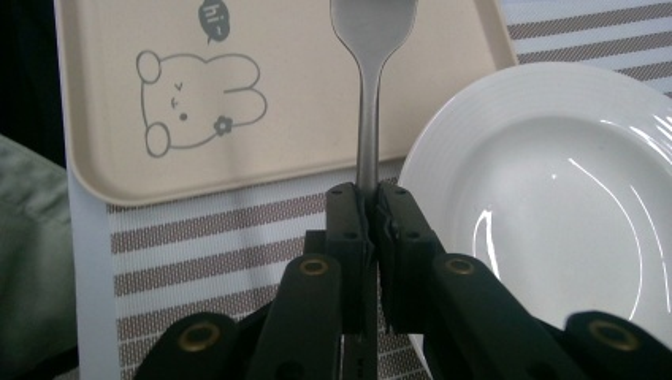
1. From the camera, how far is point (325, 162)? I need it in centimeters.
20.5 centimeters
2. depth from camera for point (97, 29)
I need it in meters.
0.208 meters
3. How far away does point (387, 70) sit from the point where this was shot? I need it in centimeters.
22.2 centimeters
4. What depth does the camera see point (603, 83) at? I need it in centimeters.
19.7 centimeters
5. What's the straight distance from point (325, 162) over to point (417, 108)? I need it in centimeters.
6.9 centimeters
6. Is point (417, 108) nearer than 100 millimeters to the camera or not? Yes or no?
no
